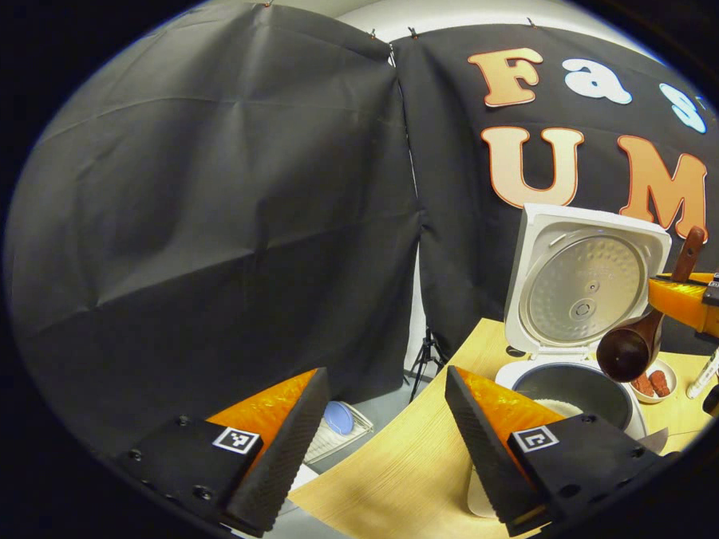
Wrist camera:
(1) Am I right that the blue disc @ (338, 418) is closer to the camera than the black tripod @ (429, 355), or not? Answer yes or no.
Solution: Yes.
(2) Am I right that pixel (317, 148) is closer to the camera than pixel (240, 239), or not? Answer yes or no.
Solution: No.
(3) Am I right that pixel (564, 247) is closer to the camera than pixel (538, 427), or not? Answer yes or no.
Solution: No.
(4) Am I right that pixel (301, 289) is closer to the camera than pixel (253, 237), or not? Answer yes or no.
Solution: No.
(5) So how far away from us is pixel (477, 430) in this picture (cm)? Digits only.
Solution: 7.9
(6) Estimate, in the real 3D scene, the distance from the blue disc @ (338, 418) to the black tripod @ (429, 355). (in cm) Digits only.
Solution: 59.1
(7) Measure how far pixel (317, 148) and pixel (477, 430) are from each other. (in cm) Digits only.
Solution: 69.1
